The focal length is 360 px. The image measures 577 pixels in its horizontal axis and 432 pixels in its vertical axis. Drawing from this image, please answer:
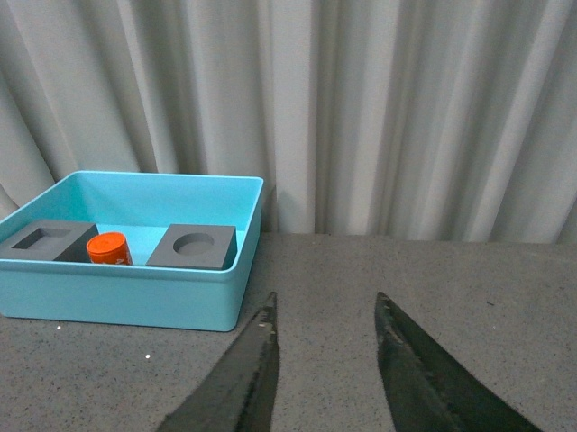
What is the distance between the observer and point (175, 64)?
53.3 centimetres

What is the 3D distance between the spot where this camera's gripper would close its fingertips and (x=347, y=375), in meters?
0.318

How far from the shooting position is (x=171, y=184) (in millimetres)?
586

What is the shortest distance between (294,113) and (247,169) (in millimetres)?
131

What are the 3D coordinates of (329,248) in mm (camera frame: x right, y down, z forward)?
(65, 46, 580)

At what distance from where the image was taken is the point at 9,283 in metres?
0.405

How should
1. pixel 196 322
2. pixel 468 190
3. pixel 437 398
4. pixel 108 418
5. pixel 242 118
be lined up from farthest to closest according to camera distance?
pixel 468 190
pixel 242 118
pixel 196 322
pixel 108 418
pixel 437 398

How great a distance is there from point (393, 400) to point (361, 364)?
1.090 feet

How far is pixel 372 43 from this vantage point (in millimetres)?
483

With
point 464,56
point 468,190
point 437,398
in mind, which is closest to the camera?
point 437,398

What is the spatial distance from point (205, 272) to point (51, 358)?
20.5 cm

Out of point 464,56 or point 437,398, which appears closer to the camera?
point 437,398

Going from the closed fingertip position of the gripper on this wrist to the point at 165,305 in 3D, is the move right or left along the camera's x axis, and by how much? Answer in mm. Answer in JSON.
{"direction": "left", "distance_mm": 149}

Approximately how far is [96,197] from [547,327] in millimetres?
690

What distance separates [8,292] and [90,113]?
0.274 metres

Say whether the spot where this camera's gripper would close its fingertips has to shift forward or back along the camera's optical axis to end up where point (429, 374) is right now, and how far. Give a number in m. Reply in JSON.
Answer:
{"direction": "back", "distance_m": 0.032}

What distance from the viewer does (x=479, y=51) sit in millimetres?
468

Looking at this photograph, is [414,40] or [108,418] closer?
[108,418]

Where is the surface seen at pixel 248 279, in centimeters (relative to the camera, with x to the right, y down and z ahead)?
(-5.7, 8.2, 49.9)

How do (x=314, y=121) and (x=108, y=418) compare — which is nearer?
(x=108, y=418)

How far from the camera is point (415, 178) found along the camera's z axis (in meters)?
0.603

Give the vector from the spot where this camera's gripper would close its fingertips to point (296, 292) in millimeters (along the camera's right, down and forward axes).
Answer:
(2, 76, 391)

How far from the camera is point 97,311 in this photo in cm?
42.3

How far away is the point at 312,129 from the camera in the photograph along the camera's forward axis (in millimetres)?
532

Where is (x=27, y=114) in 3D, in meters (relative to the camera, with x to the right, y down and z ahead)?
(-0.417, -0.169, 0.566)

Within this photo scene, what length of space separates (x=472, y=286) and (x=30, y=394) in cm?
54.7

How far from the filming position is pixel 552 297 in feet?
1.595
